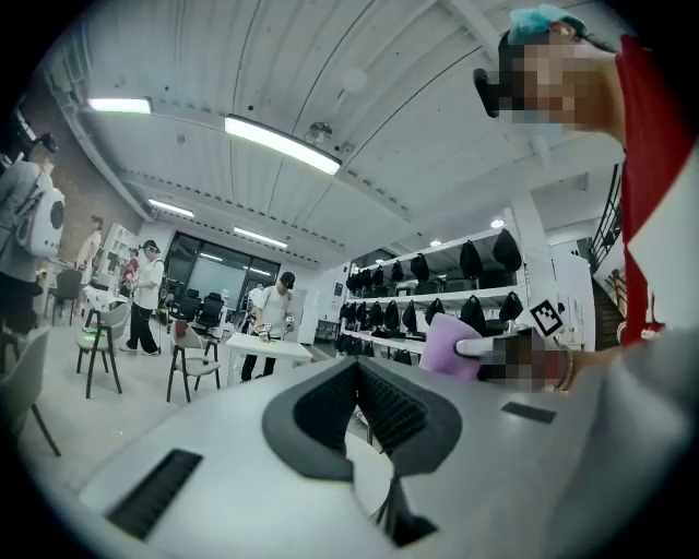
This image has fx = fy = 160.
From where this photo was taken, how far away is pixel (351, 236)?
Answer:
About 349 cm.
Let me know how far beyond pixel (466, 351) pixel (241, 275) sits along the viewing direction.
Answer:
About 408 cm.
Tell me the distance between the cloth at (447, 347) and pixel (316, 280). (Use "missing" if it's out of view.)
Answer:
About 492 cm.
